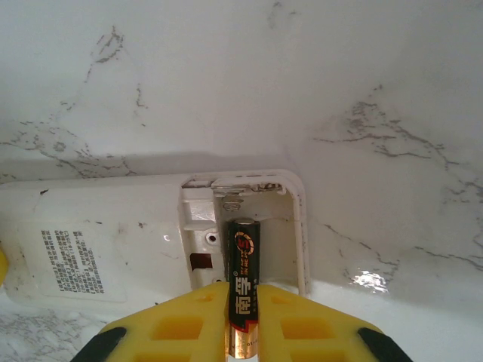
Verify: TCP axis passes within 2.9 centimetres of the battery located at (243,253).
yes
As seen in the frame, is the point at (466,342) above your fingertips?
no
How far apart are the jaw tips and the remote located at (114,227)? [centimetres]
4.8 centimetres
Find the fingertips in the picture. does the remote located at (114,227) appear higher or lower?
higher
